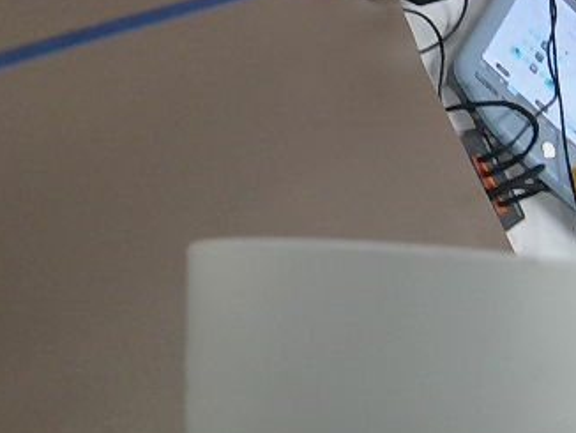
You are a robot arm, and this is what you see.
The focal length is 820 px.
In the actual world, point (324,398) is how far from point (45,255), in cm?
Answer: Somewhere around 38.9 centimeters.
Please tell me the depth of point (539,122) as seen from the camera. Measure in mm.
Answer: It's 771 millimeters away.
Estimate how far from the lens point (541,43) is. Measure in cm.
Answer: I'd estimate 80.1 centimeters.
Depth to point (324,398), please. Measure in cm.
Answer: Approximately 10.8 centimeters.
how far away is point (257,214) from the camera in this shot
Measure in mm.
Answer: Close to 536 millimeters.
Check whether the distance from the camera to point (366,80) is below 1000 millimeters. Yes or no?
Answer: Yes.
